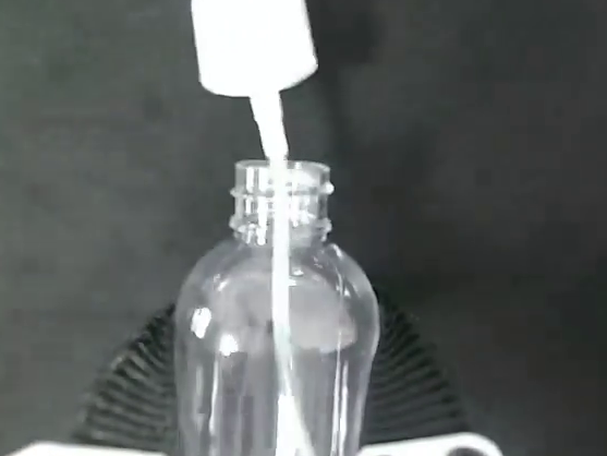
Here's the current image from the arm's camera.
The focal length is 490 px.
**Question:** How far is point (x=4, y=119) from point (x=10, y=300)? [inches] Return JSON.
**Answer:** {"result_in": 2.1}

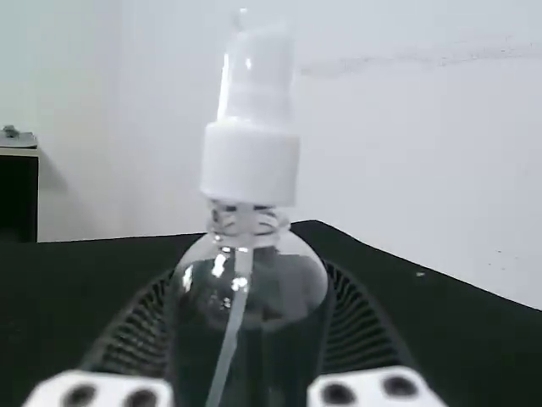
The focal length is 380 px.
**Question:** How far is point (x=474, y=61) from point (x=60, y=131)? [inches] Return JSON.
**Answer:** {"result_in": 63.1}

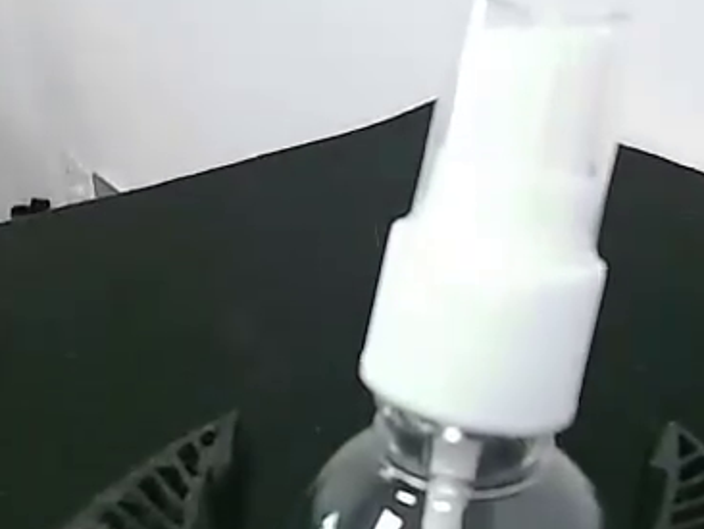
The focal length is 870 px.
**Question:** How far is point (x=401, y=164) from point (x=656, y=125)? [inches] Return JSON.
**Answer:** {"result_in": 5.4}

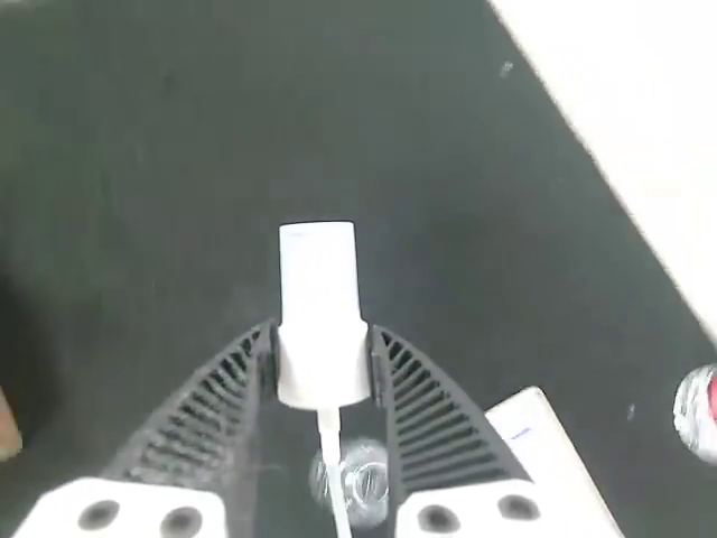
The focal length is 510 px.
**Question:** How far is point (x=138, y=281) from point (x=650, y=222)? [inches] Return JSON.
**Answer:** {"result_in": 16.3}

